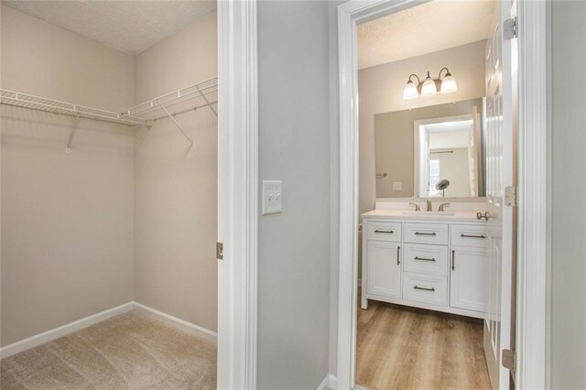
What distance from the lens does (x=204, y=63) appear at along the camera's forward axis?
83.8 inches

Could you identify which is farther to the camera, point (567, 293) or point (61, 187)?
point (61, 187)

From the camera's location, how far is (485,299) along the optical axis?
6.27ft

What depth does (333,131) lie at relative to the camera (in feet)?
4.98

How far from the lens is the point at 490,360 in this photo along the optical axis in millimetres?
1610

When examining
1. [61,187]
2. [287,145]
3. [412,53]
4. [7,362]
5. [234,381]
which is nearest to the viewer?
[234,381]

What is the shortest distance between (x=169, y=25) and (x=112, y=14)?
0.39m

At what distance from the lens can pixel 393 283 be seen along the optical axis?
2.54 m

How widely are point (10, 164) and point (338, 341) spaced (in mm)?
2450

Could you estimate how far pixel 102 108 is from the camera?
2418 millimetres

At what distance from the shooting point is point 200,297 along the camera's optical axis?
215cm

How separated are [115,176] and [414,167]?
294 centimetres

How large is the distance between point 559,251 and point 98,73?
3.24 metres

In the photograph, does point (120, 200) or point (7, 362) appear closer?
point (7, 362)

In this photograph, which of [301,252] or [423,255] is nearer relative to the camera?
[301,252]

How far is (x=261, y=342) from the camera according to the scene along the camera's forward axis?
3.42 ft

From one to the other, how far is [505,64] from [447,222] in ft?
4.67

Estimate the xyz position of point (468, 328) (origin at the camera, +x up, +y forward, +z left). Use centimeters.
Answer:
(-109, 229, -144)

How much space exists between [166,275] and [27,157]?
4.31 feet

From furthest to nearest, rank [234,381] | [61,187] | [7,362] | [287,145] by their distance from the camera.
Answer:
[61,187], [7,362], [287,145], [234,381]

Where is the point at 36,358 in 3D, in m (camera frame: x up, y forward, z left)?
(-1.09, 1.87, 1.72)

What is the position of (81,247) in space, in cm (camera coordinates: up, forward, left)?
(-43, 229, 174)

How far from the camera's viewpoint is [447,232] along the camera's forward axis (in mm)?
2346
